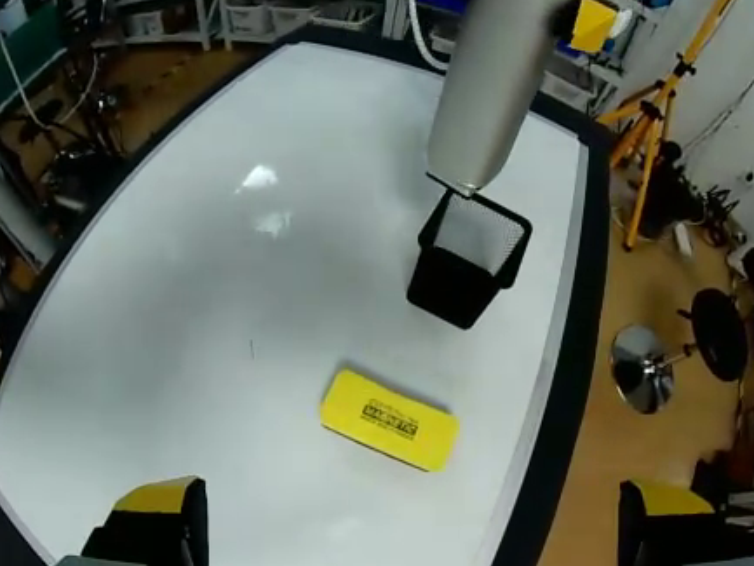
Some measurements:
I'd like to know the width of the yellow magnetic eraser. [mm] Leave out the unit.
48
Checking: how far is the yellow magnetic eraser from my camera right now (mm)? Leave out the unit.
283
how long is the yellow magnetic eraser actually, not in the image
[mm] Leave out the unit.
110
